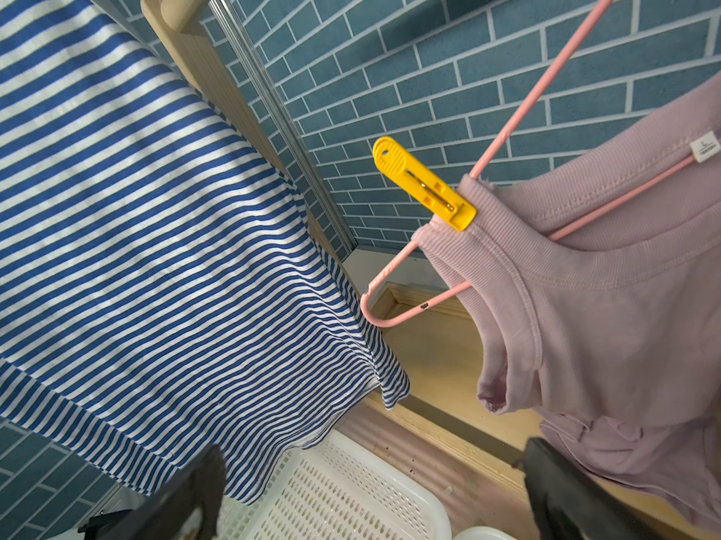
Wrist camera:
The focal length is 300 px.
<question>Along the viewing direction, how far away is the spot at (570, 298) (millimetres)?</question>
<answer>195 millimetres.</answer>
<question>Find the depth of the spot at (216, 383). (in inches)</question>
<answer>13.7 inches.</answer>
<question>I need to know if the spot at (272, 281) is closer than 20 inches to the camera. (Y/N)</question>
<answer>Y.</answer>
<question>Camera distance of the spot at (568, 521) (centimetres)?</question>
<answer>7.1 centimetres.</answer>
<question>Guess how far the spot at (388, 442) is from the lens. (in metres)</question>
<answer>0.478 metres.</answer>
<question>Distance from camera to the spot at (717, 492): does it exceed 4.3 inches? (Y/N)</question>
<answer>Y.</answer>
